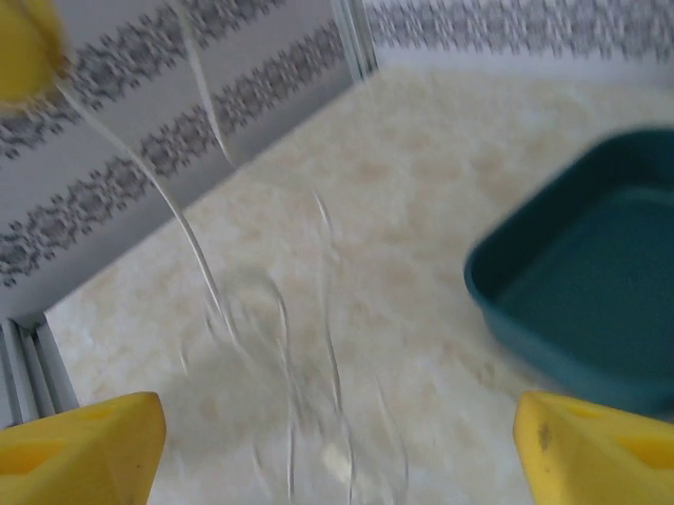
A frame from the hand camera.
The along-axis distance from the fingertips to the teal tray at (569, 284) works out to 0.231 m.
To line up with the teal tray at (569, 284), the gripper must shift right.
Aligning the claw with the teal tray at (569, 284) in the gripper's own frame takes 0.194 m right and 0.098 m down.
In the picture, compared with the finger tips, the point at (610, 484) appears lower.
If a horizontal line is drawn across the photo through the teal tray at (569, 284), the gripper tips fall below it.
